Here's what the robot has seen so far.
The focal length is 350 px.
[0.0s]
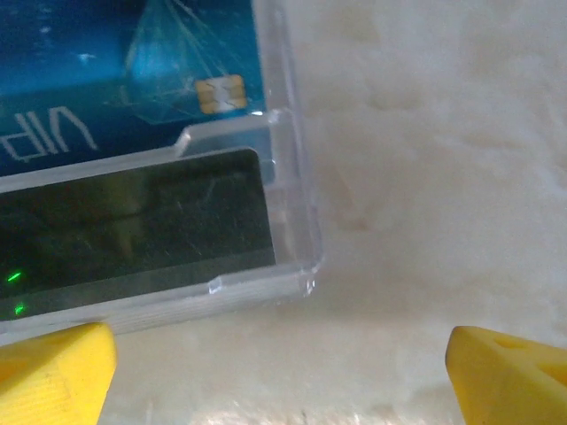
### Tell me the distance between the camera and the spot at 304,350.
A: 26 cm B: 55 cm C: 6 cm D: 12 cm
D: 12 cm

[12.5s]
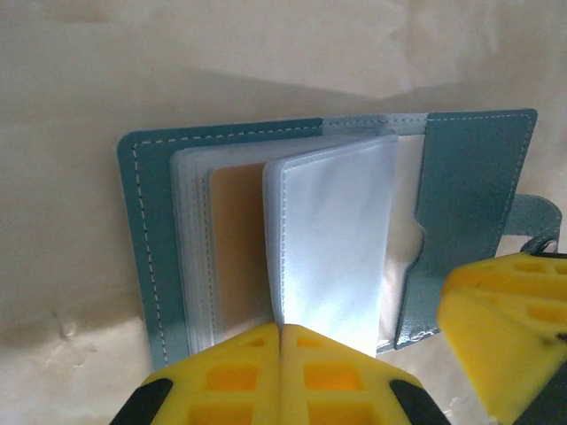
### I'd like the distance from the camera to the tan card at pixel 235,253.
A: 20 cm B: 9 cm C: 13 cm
B: 9 cm

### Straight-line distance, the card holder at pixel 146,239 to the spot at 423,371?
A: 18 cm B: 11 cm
A: 18 cm

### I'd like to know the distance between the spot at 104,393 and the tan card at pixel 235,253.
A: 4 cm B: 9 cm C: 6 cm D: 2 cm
C: 6 cm

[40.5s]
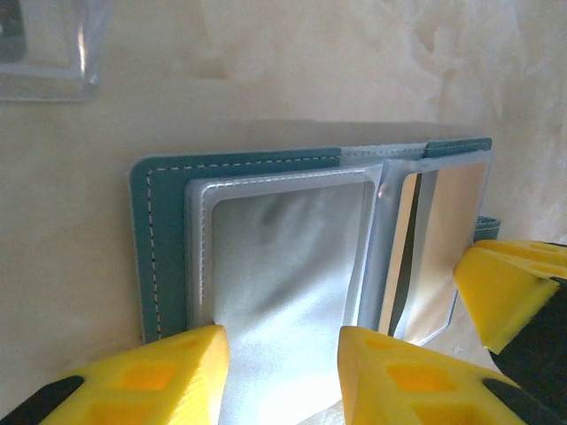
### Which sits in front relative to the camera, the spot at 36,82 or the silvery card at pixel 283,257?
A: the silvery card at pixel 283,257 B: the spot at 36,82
B: the spot at 36,82

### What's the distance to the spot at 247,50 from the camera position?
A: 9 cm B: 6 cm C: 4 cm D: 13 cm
A: 9 cm

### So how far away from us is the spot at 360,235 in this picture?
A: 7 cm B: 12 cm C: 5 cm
B: 12 cm

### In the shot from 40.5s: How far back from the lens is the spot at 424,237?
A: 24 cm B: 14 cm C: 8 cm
B: 14 cm

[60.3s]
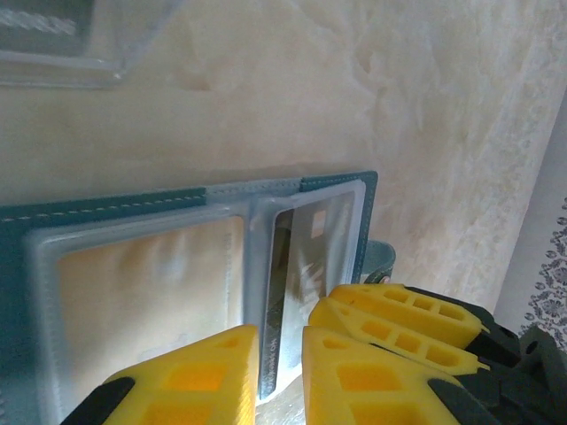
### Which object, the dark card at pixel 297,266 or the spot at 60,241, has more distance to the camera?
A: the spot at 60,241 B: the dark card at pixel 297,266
B: the dark card at pixel 297,266

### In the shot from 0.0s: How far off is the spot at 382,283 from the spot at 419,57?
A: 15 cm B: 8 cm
B: 8 cm

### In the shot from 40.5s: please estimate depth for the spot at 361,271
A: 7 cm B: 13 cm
B: 13 cm

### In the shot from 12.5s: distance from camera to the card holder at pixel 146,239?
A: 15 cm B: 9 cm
B: 9 cm

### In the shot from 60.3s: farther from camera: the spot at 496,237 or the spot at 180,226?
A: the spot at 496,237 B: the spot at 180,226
A: the spot at 496,237

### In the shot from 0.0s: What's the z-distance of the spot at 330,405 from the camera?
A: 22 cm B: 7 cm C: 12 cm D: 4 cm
C: 12 cm

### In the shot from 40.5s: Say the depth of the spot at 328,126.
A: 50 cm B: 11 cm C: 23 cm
B: 11 cm

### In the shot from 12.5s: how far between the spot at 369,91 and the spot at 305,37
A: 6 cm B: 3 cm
B: 3 cm

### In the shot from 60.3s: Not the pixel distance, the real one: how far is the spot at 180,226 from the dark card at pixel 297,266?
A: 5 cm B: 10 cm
A: 5 cm

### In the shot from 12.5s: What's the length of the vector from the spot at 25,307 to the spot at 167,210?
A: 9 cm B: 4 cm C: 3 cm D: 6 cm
B: 4 cm

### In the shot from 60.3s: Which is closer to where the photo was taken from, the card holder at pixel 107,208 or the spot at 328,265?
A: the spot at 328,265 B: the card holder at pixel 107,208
B: the card holder at pixel 107,208

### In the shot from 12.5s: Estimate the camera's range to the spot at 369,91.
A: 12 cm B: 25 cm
A: 12 cm

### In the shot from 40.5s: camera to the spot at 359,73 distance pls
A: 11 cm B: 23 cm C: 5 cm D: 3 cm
A: 11 cm

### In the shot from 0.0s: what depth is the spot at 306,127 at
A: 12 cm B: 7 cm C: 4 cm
A: 12 cm

